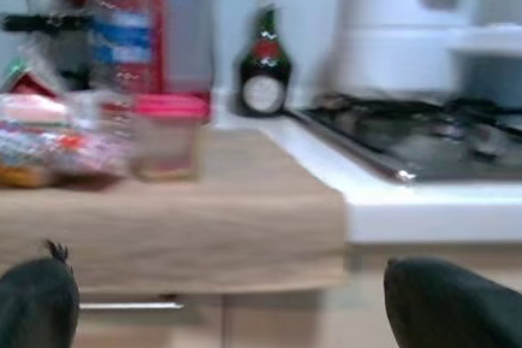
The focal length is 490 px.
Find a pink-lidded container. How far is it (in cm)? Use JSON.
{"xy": [168, 123], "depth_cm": 38.5}
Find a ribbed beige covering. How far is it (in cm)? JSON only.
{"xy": [256, 225], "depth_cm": 36.5}
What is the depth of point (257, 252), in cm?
37.1
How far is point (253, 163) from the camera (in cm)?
47.2
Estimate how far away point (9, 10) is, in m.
0.791
